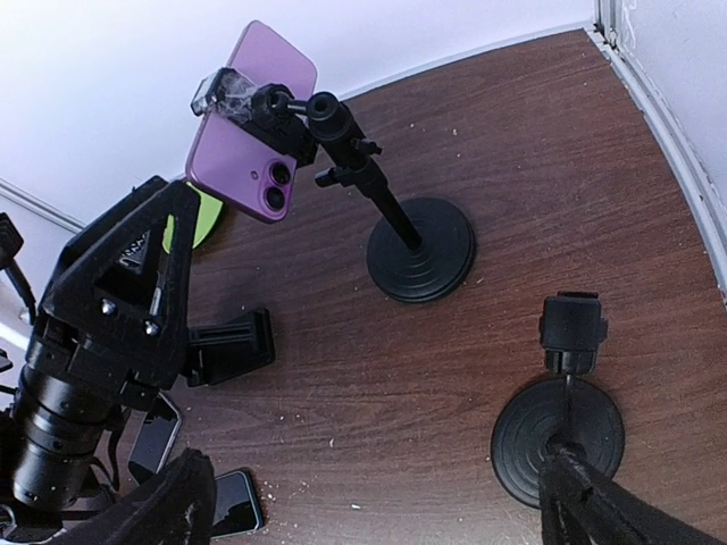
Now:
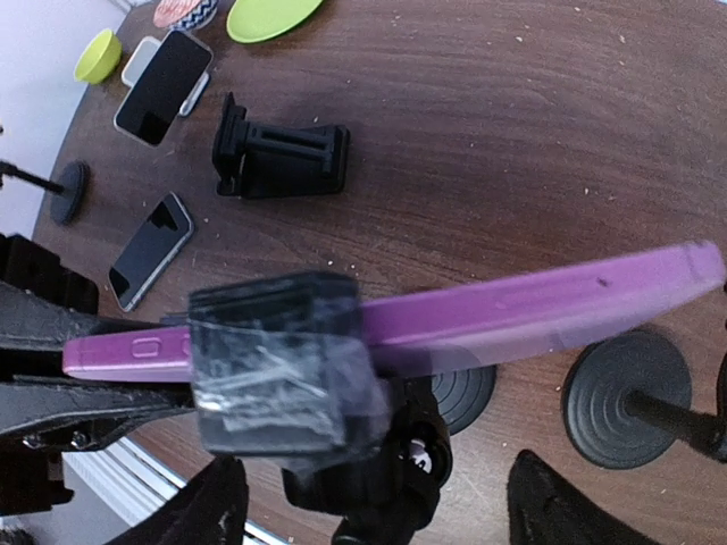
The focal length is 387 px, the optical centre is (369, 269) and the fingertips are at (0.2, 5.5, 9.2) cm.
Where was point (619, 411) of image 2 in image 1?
[546, 457]
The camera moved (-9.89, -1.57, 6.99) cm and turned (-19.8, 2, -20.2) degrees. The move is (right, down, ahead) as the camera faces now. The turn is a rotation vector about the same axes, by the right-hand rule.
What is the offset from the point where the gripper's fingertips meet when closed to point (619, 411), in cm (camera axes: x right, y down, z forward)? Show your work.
Match in image 1: (546, 457)
Lens distortion: too large to triangulate
Estimated depth ≈ 23.1 cm
Right of the camera ≈ 18.6 cm
Down from the camera ≈ 10.5 cm
From the fingertips = (right, down, depth) - fingertips = (18.6, 10.5, 23.1) - (0.2, 5.5, 9.2) = (18.4, 5.0, 13.9) cm
Between the fingers? no
